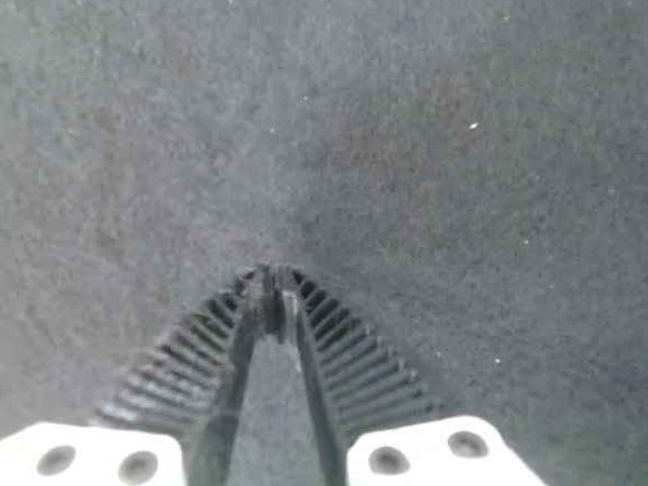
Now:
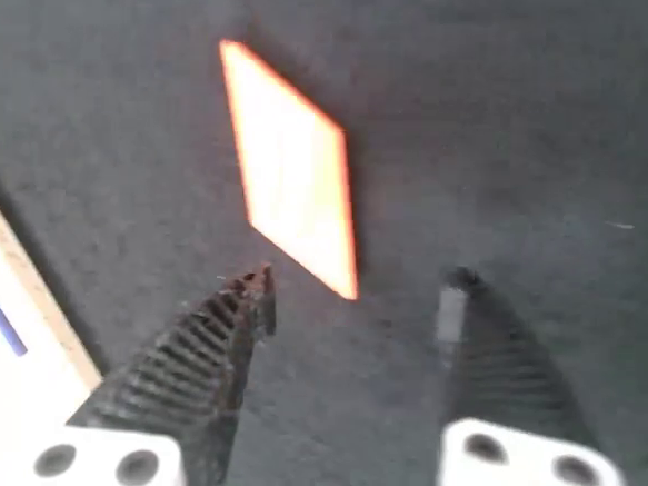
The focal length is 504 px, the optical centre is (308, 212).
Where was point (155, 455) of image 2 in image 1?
on the gripper
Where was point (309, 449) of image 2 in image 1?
out of view
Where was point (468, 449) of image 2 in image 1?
on the gripper
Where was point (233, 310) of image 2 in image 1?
on the gripper
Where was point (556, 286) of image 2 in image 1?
hidden
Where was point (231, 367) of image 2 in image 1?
on the gripper
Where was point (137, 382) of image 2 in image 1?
on the gripper
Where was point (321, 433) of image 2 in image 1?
out of view
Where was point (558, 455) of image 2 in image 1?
on the gripper
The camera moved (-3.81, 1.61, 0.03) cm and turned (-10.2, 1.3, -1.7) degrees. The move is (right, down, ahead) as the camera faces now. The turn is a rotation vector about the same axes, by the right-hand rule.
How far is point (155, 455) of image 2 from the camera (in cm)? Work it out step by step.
Same point in image 1: it moves with the camera, so can't triangulate
Depth by eye ≈ 7.2 cm
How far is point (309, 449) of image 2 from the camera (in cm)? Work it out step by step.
Same point in image 1: out of view, so can't triangulate
Depth by eye ≈ 17.8 cm
